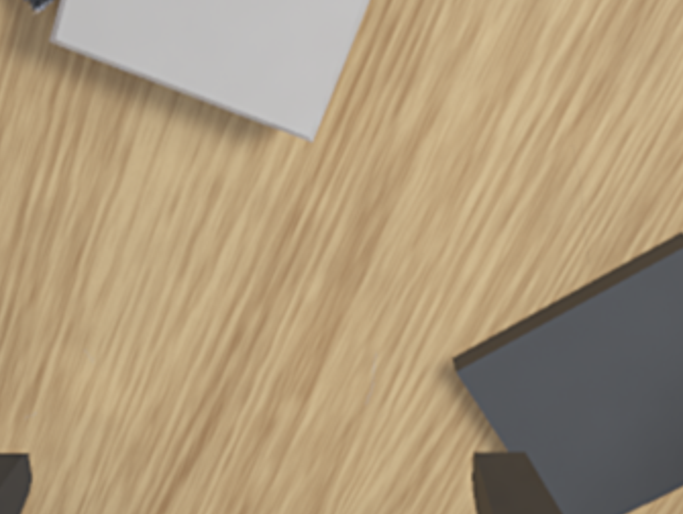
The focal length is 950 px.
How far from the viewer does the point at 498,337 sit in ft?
0.879

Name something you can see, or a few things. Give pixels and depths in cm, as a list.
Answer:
- tile (624, 386): 26.9 cm
- block (208, 1): 20.6 cm

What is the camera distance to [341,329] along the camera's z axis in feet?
0.880

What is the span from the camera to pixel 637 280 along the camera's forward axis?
0.256 m

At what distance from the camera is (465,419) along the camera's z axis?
0.281 metres

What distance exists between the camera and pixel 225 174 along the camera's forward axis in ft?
0.819

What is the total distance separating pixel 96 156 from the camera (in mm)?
246

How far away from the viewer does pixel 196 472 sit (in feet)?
0.936
